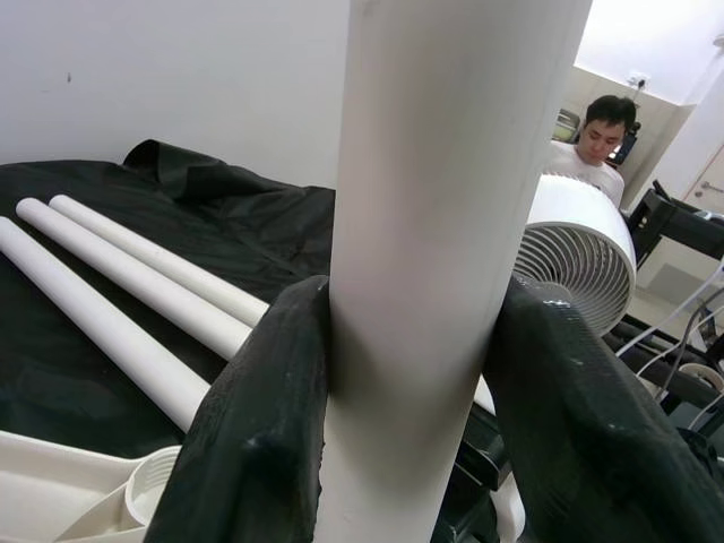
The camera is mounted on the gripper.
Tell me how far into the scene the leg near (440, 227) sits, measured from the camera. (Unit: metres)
0.067m
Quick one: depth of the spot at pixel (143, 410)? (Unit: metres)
0.324m
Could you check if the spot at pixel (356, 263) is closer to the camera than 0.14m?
Yep
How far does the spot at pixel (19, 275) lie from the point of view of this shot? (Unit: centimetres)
41.3cm
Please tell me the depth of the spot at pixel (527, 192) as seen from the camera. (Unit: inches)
2.7in
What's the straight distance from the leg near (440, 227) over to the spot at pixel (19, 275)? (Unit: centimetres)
47.9cm
